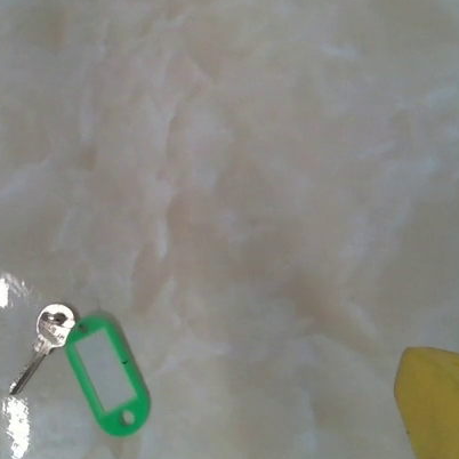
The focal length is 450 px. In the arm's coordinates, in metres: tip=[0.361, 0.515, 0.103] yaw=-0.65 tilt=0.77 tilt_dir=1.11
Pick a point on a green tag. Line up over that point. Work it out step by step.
Green tag: pixel (106, 370)
Spot straight below the gripper: (215, 357)
Gap right in the picture ≈ -0.045 m
Gap up in the picture ≈ -0.005 m
Picture right, in the arm's axes = (cos(yaw), sin(yaw)) = (cos(-0.65), sin(-0.65)) = (0.796, -0.605)
Picture up, in the arm's axes = (-sin(yaw), cos(yaw)) = (0.605, 0.796)
Move = gap right × picture right + gap up × picture up = -0.045 × (0.796, -0.605) + (-0.005) × (0.605, 0.796) = (-0.039, 0.023) m
New position = tip + move = (0.361, 0.515) + (-0.039, 0.023) = (0.322, 0.538) m
Length of the move = √((-0.039)² + 0.023²) = 0.045 m
Lined up before the move (within 0.02 m)? 0.045 ≥ 0.02, so no
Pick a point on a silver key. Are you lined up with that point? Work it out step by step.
Silver key: pixel (55, 322)
Spot straight below the gripper: (215, 357)
Gap right in the picture ≈ -0.069 m
Gap up in the picture ≈ 0.014 m
Picture right, in the arm's axes = (cos(yaw), sin(yaw)) = (cos(-0.65), sin(-0.65)) = (0.796, -0.605)
Picture up, in the arm's axes = (-sin(yaw), cos(yaw)) = (0.605, 0.796)
Move = gap right × picture right + gap up × picture up = -0.069 × (0.796, -0.605) + 0.014 × (0.605, 0.796) = (-0.046, 0.053) m
New position = tip + move = (0.361, 0.515) + (-0.046, 0.053) = (0.315, 0.568) m
Length of the move = √((-0.046)² + 0.053²) = 0.070 m
Lined up (within 0.02 m)? 0.070 ≥ 0.02, so no
